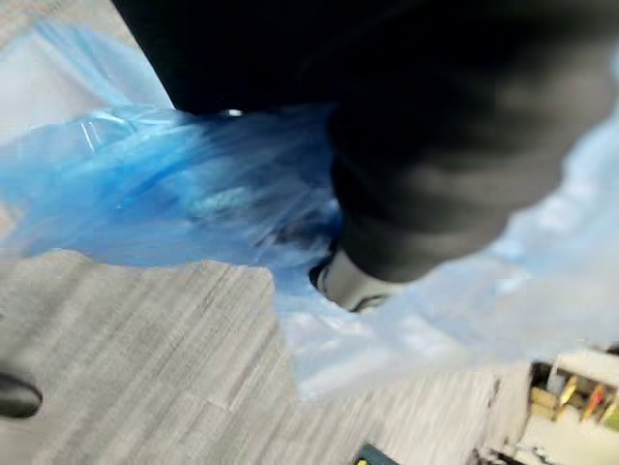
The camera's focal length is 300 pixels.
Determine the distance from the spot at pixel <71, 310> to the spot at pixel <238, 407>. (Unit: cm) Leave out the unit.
50.7
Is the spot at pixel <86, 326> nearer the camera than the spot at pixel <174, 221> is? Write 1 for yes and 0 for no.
0
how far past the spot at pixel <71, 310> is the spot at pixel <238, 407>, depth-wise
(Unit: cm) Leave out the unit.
31.6
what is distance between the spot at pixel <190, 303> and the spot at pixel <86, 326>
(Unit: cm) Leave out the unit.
18.7
